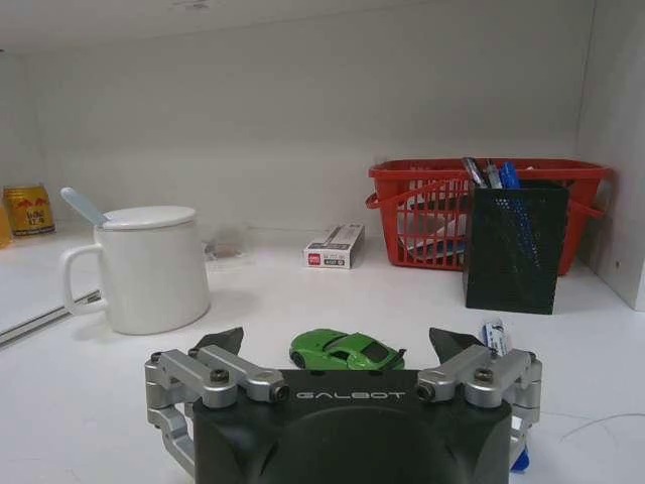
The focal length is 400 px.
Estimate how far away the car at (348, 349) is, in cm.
27.0
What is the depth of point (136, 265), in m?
0.314
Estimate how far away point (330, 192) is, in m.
0.647
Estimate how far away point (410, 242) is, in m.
0.457
